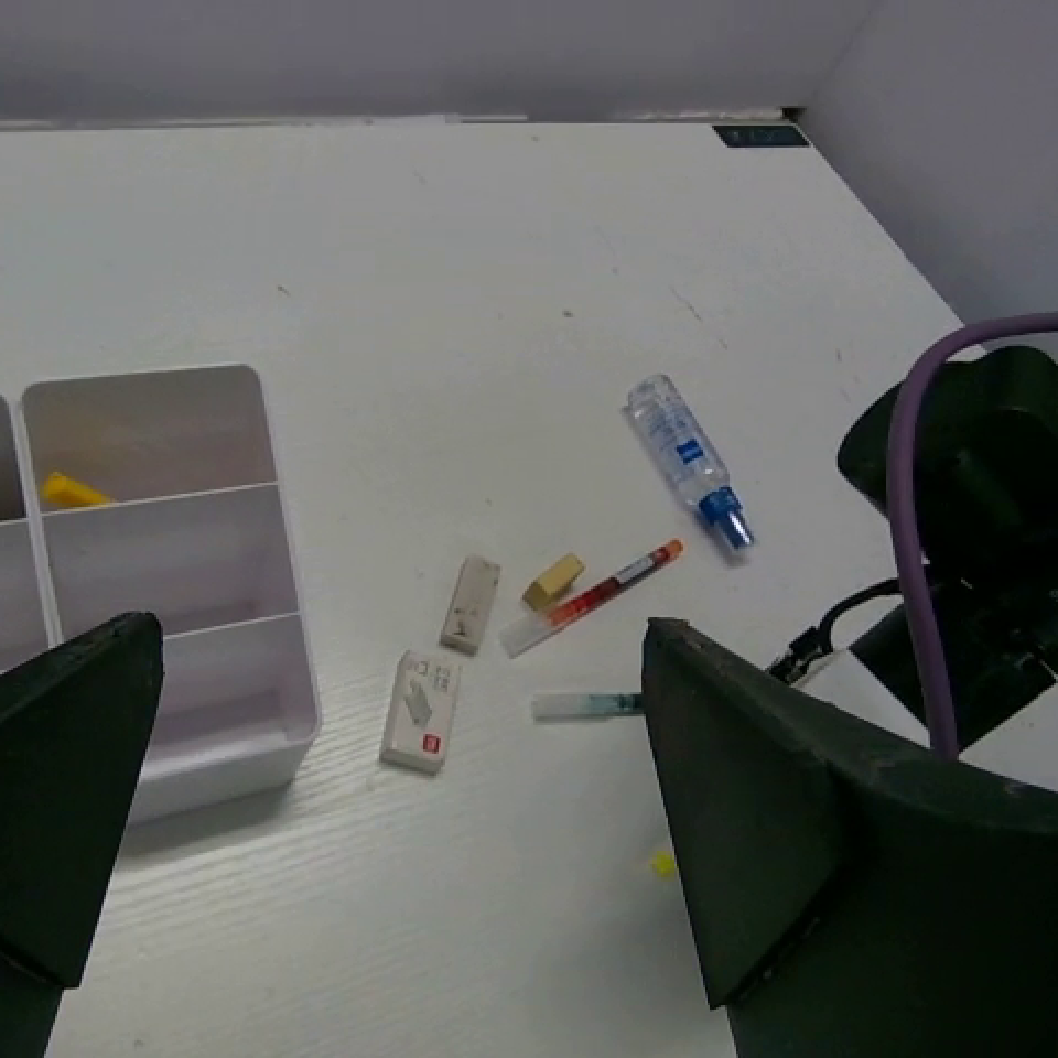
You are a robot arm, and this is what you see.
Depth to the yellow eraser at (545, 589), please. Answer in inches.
~18.9 in
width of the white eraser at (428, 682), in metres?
~0.030 m
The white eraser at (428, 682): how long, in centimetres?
~5.6 cm
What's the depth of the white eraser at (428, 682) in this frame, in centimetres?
~44.0 cm
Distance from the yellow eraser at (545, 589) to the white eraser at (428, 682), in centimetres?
~8.8 cm
